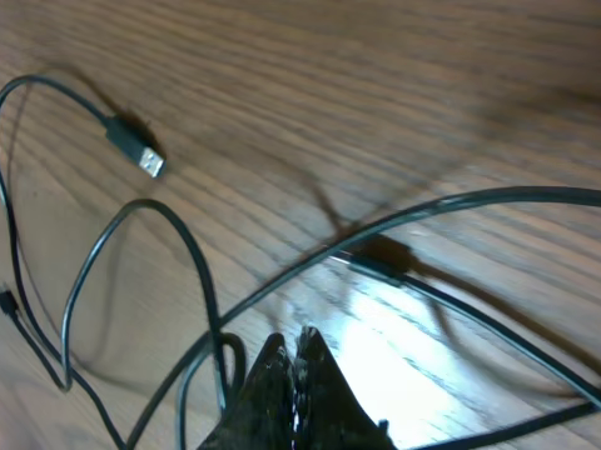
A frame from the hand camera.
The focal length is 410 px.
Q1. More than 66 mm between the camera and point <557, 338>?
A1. Yes.

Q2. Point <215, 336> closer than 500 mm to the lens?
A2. Yes.

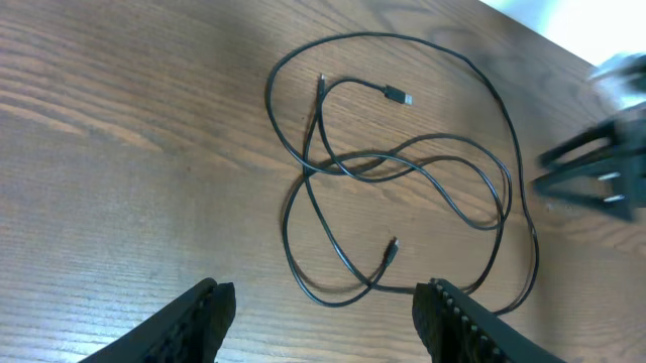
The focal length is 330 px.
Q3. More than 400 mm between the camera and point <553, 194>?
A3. No.

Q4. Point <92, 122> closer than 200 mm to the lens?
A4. No.

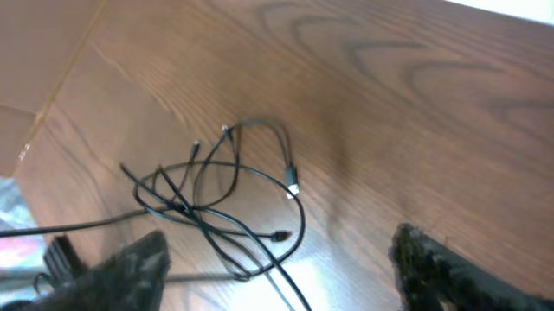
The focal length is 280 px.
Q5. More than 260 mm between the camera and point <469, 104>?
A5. Yes.

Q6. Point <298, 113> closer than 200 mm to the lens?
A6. No.

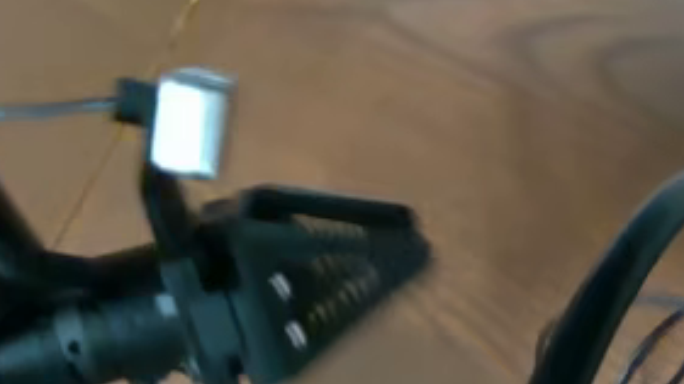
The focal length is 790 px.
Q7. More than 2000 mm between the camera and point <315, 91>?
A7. No.

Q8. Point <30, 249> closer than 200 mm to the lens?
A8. No.

